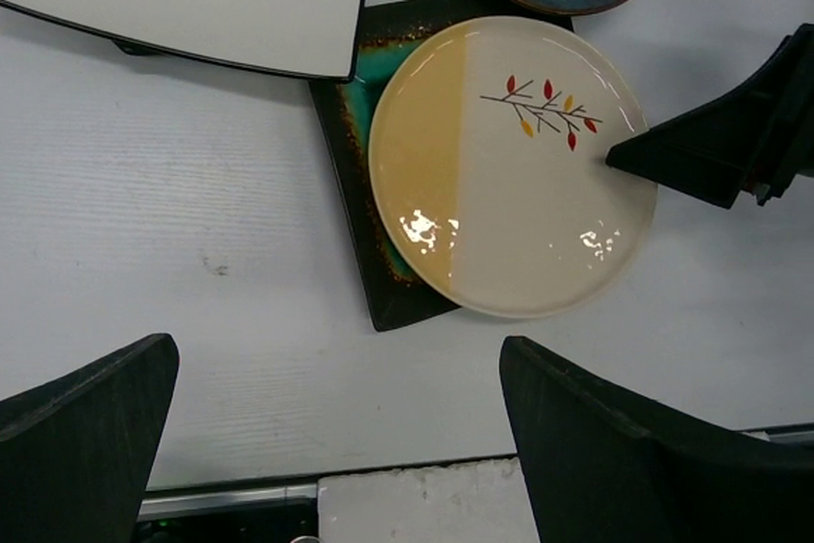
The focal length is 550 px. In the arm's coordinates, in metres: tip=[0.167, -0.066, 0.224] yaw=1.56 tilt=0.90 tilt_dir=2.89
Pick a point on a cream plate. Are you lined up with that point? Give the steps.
Cream plate: pixel (502, 203)
Spot straight below the gripper: (255, 302)
Offset right in the image: about 0.160 m
Offset up in the image: about 0.067 m
Image right, in the arm's axes = (cos(yaw), sin(yaw)) = (cos(1.56), sin(1.56)) = (0.011, 1.000)
Image up, in the arm's axes = (-sin(yaw), cos(yaw)) = (-1.000, 0.011)
Move = offset right * image right + offset up * image up = 0.160 * (0.011, 1.000) + 0.067 * (-1.000, 0.011) = (-0.065, 0.161) m
New position = tip + move = (0.167, -0.066) + (-0.065, 0.161) = (0.102, 0.095) m
Length of the move = sqrt((-0.065)^2 + 0.161^2) = 0.174 m
Lined up (within 0.02 m)? 0.174 >= 0.02, so no
